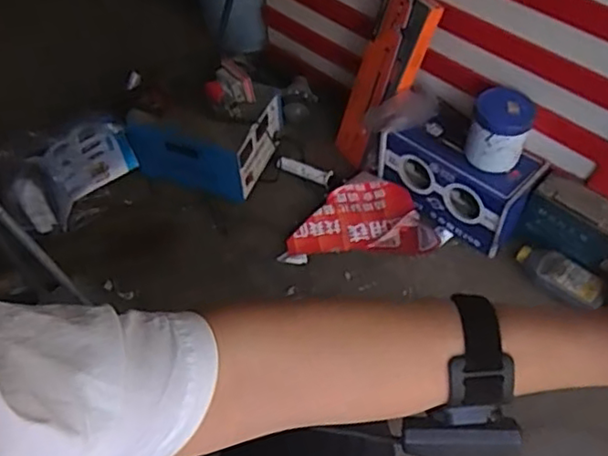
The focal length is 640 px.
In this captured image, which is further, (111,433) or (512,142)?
(512,142)

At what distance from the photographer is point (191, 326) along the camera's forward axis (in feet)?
1.083

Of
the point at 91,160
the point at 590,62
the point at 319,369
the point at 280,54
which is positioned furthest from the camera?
the point at 280,54

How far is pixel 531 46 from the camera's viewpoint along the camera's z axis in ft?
4.028

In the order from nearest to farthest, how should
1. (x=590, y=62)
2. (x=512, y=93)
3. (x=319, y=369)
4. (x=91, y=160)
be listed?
(x=319, y=369)
(x=590, y=62)
(x=512, y=93)
(x=91, y=160)

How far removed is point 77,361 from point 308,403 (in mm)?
138

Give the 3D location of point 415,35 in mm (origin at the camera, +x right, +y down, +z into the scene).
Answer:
(234, -403, 1336)

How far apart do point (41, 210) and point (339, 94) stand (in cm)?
80.6

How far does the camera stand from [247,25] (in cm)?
179.3

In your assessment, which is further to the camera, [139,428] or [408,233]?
[408,233]

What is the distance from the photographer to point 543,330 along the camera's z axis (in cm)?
35.9

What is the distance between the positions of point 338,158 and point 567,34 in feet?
1.935

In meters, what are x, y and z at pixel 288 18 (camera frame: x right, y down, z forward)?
(-0.041, -0.565, 1.726)

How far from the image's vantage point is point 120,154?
1.425 meters

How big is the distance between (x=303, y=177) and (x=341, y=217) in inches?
5.49

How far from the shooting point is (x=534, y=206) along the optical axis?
4.405ft

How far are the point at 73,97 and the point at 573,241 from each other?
1.393 metres

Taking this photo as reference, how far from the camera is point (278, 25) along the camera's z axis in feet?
5.802

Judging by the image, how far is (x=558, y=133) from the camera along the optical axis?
4.182 feet

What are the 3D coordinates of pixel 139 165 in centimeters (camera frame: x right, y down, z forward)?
(-36.9, -14.0, 143.2)

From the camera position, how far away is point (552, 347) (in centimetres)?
35.4

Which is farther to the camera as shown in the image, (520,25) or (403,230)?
(403,230)

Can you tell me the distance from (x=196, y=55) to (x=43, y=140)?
0.558 meters
